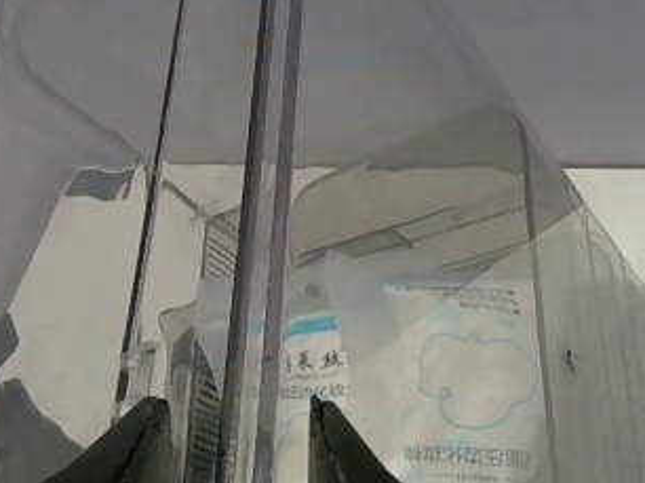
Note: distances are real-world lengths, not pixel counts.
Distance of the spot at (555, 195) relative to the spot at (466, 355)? Just about 91 millimeters.
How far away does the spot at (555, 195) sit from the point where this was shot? It's roughly 362 millimeters from the lens.
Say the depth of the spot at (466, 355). Approximately 313 millimeters.
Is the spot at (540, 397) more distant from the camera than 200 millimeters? Yes
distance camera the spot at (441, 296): It's 331 millimeters away.
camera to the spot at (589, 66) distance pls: The depth is 436 millimeters.
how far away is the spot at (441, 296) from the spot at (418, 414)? About 52 millimeters.
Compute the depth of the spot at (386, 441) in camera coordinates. I'd estimate 299 millimeters.
